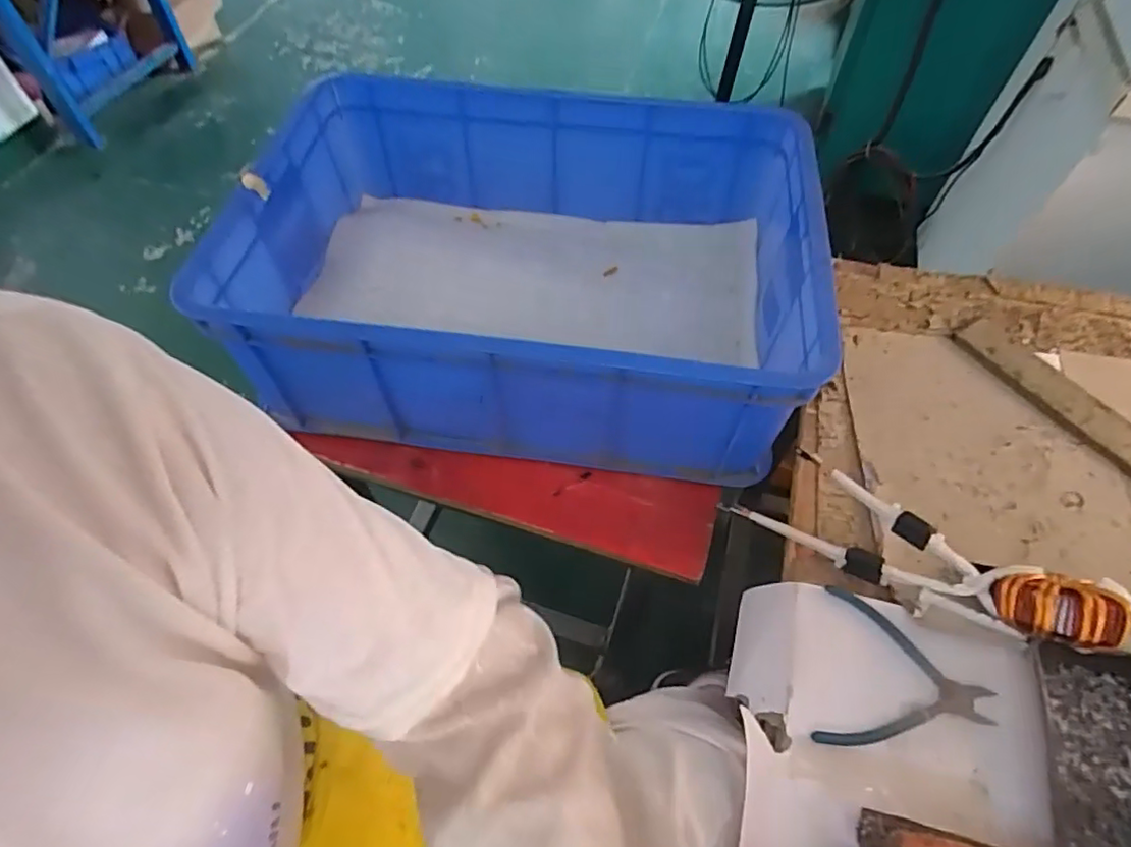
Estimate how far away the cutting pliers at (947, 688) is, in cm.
49.8
